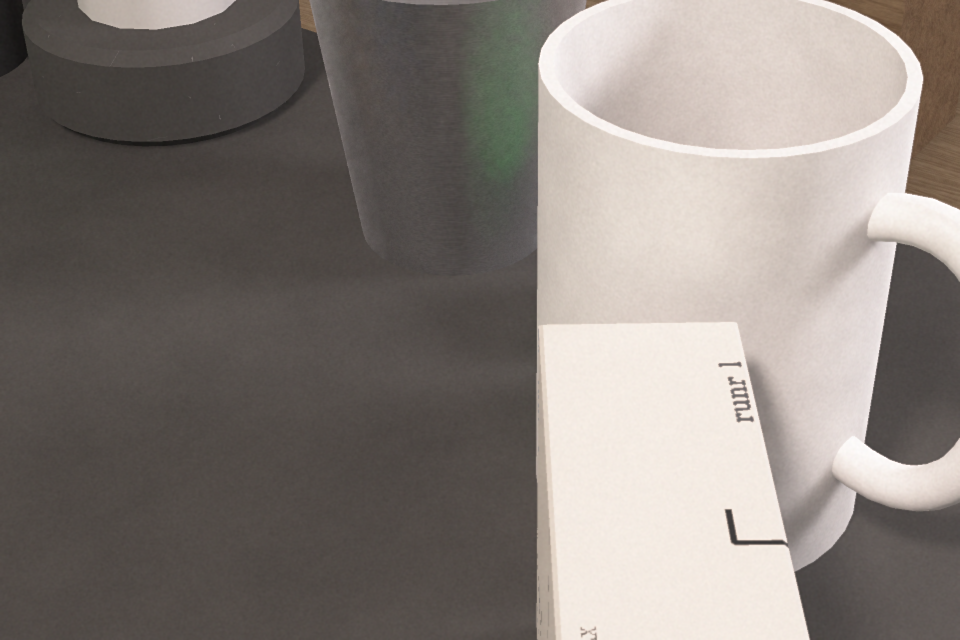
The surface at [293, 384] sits 42.5 cm from the camera.
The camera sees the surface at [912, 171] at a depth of 229.5 cm.
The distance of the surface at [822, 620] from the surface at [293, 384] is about 15.3 cm.
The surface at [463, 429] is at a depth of 40.9 cm.
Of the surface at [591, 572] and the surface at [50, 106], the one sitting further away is the surface at [50, 106].
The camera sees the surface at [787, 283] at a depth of 31.4 cm.
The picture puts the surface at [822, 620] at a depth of 35.3 cm.
